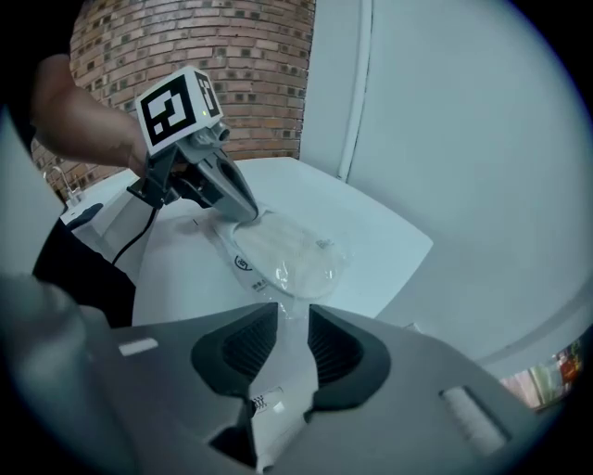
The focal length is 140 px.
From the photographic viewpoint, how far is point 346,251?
23.4cm

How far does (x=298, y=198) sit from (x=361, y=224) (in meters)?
0.172

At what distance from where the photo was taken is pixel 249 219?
196 millimetres

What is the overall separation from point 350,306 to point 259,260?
13.5 cm

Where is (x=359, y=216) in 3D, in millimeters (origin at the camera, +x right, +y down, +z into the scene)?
(162, -50, 330)

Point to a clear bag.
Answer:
[243, 263]

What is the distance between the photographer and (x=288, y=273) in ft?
0.608

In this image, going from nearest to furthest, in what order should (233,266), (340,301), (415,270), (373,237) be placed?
(340,301), (233,266), (415,270), (373,237)

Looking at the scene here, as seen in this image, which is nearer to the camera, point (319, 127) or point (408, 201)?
point (408, 201)

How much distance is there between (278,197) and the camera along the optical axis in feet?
1.186

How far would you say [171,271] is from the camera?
6.64 inches

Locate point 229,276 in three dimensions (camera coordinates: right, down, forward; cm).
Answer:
(-9.0, 5.5, 17.7)

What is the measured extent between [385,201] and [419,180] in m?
0.139

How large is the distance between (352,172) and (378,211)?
10.30 inches

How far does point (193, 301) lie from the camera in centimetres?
14.3

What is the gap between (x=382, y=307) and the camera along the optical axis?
16.0cm

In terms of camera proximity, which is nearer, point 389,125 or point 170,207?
point 170,207

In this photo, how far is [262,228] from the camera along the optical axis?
0.773 feet
